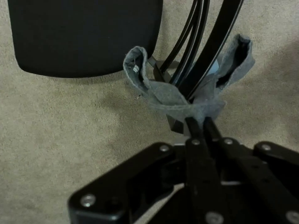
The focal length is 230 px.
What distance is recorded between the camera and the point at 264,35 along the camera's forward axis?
99.2cm

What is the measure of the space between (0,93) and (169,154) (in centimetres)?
140.7

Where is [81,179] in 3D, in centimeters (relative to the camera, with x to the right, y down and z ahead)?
(-39.0, 39.3, 133.6)

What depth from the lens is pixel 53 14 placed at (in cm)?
63.4

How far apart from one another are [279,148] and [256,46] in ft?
3.387

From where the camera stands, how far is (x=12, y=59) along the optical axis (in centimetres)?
120.2

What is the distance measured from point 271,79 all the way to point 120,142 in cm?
81.1

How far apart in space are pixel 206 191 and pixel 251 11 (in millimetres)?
1094

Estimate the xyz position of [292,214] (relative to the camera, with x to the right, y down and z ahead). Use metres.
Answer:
(0.044, 0.031, 0.068)

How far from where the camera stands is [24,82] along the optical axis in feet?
4.020

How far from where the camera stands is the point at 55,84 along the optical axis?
1203 mm

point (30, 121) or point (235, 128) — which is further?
point (30, 121)

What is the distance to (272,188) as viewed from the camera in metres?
0.081

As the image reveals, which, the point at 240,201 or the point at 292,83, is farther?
the point at 292,83

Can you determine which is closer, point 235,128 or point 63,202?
point 235,128

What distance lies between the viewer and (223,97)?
109.1cm

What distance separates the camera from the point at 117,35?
2.076 ft
